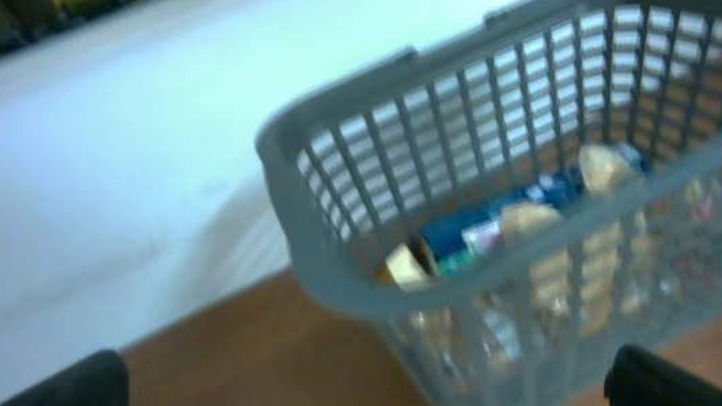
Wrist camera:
Query: Depth reading at the spot at pixel (x=694, y=306) (cm)? Leave out the unit.
Result: 37.2
Query: Of the spot at pixel (x=219, y=201) and the spot at pixel (x=38, y=112), is the latter farther from the camera?
Result: Nope
Query: Say how far the spot at pixel (x=528, y=246) is from the spot at pixel (x=38, y=112). In cm, please. Leave out the unit.
Result: 52.5
Query: Please tell me whether the spot at pixel (x=528, y=246) or the spot at pixel (x=551, y=284) is farther from the camera.
Result: spot at pixel (x=551, y=284)
Query: What depth would a depth sensor at the camera report for the spot at pixel (x=441, y=208) (cm)? Leave out the unit.
Result: 51.9
Query: Is the spot at pixel (x=279, y=310) out past 32 centimetres from the camera?
Result: Yep
